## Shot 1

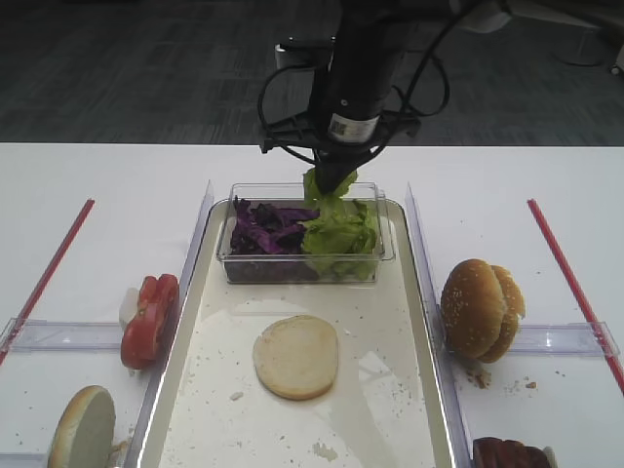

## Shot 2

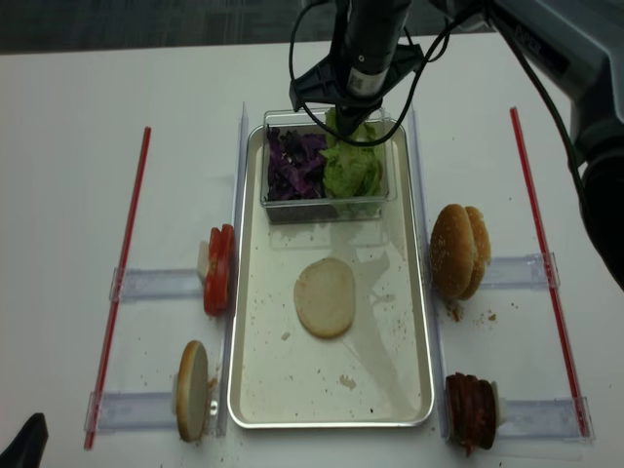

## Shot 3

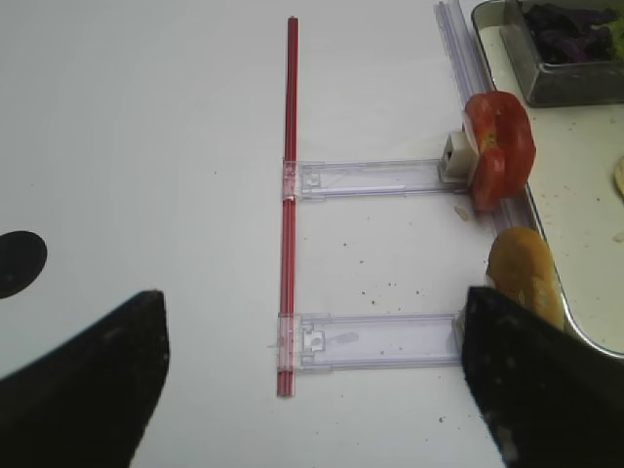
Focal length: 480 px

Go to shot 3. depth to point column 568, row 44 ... 39.8 cm
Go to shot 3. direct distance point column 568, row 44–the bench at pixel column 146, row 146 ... 35.9 cm
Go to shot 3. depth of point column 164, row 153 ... 39.2 cm
